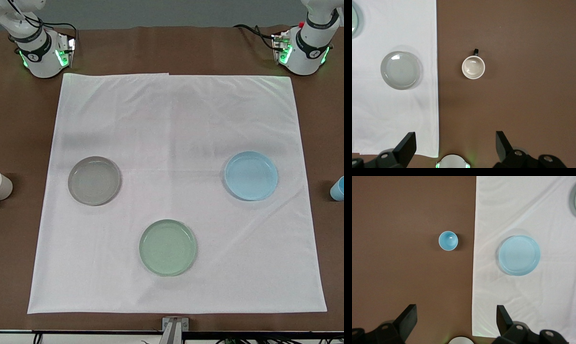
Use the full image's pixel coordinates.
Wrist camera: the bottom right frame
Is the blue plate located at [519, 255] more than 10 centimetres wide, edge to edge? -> Yes.
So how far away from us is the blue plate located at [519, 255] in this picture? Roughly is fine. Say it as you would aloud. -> Sixty-one centimetres.
